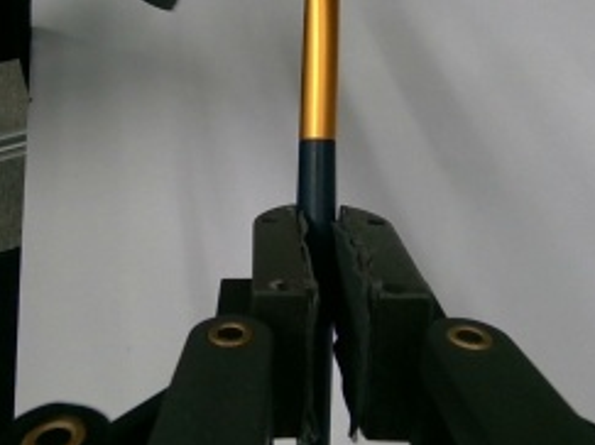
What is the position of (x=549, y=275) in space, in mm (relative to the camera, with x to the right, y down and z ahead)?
(91, 19, 200)

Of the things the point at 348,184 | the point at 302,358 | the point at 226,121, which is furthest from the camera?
the point at 226,121

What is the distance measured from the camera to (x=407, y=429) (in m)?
0.074

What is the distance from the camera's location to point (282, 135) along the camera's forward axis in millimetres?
253

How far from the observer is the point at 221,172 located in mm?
244

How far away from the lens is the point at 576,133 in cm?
23.7

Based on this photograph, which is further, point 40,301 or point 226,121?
point 226,121

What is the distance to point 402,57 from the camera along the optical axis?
0.905 ft

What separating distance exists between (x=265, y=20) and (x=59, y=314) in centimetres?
19.7

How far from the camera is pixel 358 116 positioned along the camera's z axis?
25.5 centimetres

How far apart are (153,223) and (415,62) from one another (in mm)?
154

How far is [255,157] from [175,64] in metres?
0.087

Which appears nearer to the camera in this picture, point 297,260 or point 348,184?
point 297,260

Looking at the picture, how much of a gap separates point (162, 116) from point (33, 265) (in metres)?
0.097

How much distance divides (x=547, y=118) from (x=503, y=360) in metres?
0.209

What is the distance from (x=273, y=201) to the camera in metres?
0.231

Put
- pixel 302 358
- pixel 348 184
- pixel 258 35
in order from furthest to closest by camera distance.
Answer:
pixel 258 35 → pixel 348 184 → pixel 302 358

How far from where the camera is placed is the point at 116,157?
0.255 meters

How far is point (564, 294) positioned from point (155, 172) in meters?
0.177

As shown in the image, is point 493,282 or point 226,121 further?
point 226,121

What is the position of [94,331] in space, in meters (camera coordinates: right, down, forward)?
(-0.079, 0.043, 0.204)

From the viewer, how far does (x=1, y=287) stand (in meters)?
0.356

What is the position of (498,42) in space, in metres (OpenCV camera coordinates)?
(0.102, -0.092, 0.275)
